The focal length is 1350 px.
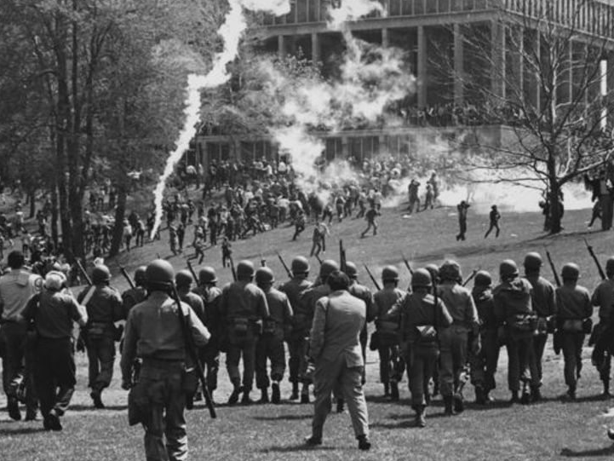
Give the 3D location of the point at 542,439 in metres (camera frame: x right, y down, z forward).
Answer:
(2.51, 2.22, 14.30)

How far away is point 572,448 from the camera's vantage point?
1362 centimetres

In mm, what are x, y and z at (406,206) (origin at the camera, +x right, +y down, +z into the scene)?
(3571, -855, 48338)

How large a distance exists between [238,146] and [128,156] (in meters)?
20.4

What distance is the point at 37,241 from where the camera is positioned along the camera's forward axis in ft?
148

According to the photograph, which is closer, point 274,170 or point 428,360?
point 428,360

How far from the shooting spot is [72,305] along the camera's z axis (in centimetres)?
1535

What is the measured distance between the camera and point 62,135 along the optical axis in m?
45.7

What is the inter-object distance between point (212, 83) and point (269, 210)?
6365 mm

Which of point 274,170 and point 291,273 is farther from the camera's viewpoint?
point 274,170

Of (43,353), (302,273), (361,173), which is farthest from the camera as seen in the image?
(361,173)

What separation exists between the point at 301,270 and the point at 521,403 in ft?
11.3

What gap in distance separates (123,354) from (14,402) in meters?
5.46

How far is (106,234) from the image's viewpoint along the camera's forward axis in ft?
158

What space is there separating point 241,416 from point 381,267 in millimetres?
18942

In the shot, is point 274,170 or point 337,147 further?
point 337,147

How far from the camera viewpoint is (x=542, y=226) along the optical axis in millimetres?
40802

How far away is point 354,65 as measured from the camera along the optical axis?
79.3 meters

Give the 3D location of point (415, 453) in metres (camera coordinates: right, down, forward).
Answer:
(1.07, 2.20, 13.28)

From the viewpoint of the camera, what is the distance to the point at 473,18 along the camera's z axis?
76.4 metres

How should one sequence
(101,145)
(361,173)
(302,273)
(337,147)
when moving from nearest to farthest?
(302,273)
(101,145)
(361,173)
(337,147)

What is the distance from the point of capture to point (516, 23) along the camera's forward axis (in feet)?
146

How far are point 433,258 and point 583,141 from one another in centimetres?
661
